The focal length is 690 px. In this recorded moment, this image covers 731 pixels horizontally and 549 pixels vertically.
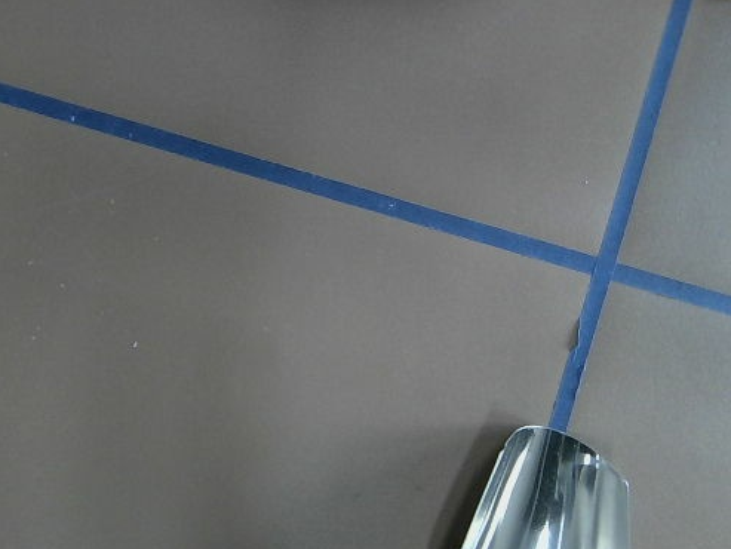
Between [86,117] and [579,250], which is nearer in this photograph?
[86,117]

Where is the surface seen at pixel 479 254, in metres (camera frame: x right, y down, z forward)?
(0.060, -0.011, 0.365)

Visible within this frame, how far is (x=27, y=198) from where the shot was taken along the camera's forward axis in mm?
341

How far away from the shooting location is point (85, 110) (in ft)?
1.12

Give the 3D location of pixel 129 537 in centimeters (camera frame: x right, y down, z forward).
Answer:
(-12.2, 13.6, 35.3)

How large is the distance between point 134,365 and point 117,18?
0.18 meters

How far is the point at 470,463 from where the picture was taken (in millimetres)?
369

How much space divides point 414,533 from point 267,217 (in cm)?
18.3

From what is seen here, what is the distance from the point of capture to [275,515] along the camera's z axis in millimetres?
360

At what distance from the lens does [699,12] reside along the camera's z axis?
373 millimetres

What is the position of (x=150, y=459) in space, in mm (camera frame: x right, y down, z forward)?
(-111, 96, 353)

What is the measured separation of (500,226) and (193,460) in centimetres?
20.2

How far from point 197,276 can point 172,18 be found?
5.26 inches

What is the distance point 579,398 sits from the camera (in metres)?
0.37

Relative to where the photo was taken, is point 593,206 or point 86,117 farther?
point 593,206

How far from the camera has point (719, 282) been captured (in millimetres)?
379

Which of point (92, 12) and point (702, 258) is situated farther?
point (702, 258)

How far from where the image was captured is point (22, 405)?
345 millimetres

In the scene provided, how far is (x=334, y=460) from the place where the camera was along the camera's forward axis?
1.188 ft

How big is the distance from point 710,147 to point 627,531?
211 millimetres

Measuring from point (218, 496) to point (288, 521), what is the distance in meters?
0.04
